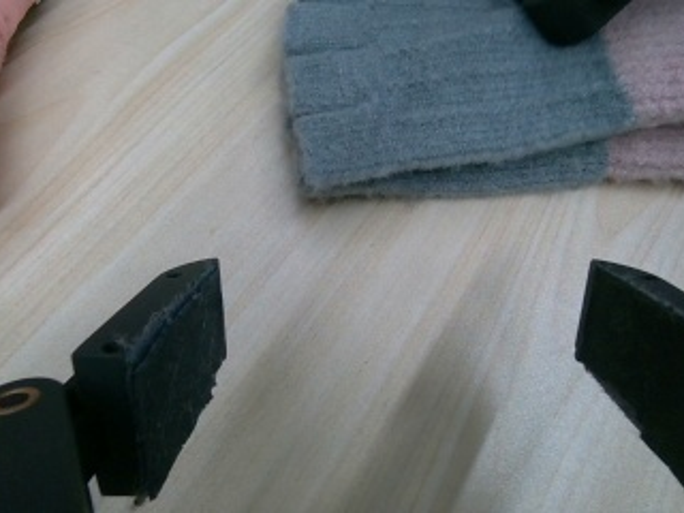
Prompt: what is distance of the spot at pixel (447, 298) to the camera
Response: 13 cm.

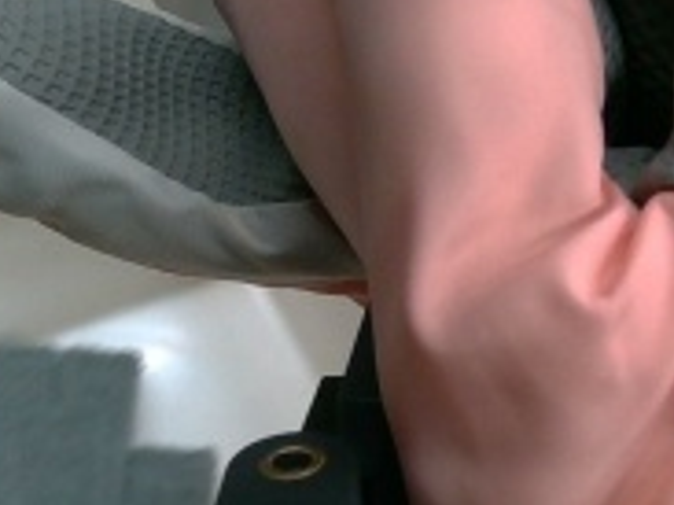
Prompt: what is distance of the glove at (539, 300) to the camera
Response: 6 cm.

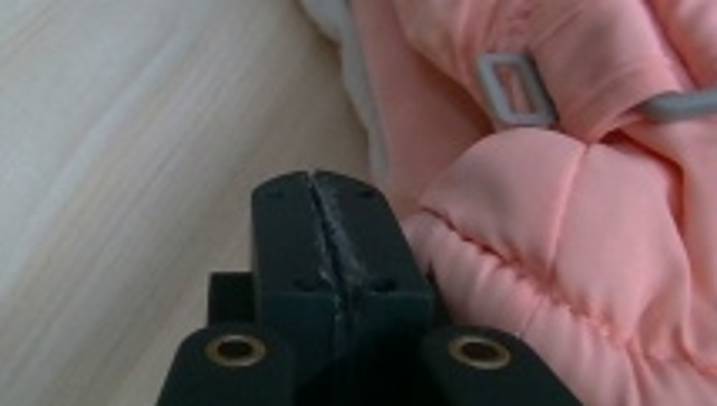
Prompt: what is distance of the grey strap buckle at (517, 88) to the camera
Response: 13 cm.

